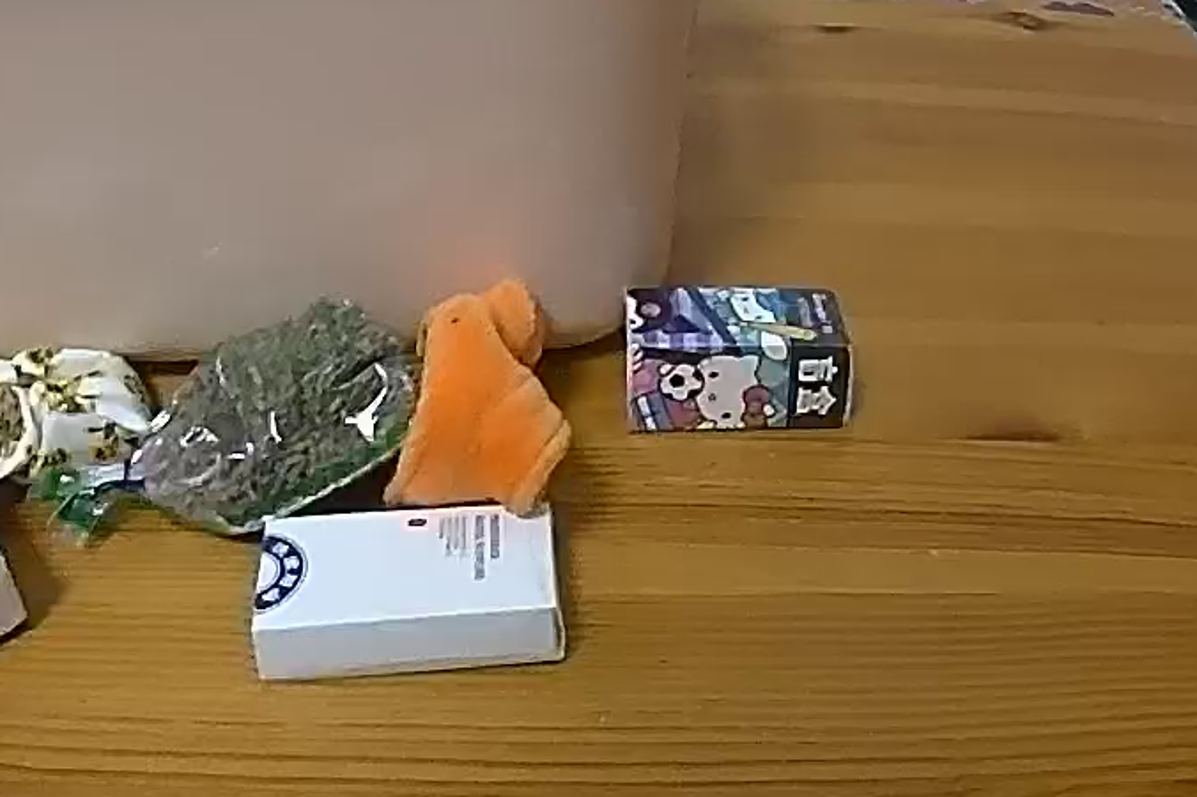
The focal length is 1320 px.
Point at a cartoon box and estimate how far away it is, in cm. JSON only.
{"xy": [739, 360], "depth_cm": 28.8}
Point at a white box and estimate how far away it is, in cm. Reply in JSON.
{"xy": [408, 590], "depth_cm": 25.5}
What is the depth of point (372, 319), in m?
0.305
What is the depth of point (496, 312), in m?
0.284
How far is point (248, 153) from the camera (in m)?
0.268
